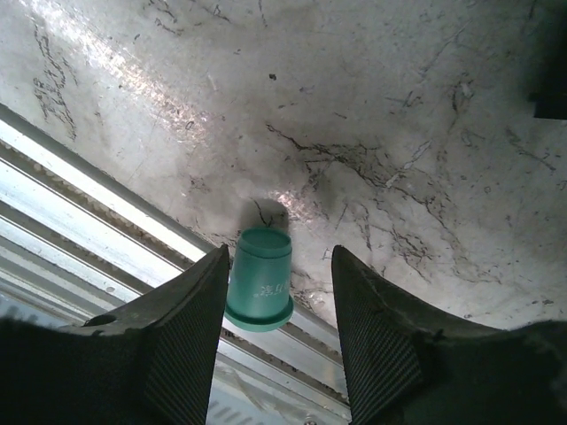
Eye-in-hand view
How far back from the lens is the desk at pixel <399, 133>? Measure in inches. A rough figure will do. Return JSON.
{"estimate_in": 6}
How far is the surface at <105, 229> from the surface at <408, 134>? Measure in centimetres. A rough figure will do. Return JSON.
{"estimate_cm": 15}
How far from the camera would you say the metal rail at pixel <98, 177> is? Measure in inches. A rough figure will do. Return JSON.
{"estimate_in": 6}
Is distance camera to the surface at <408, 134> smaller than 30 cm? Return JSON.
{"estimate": true}
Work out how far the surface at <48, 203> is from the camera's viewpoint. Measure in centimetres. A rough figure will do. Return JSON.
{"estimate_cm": 16}
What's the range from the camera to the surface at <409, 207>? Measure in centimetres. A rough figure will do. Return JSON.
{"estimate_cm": 17}
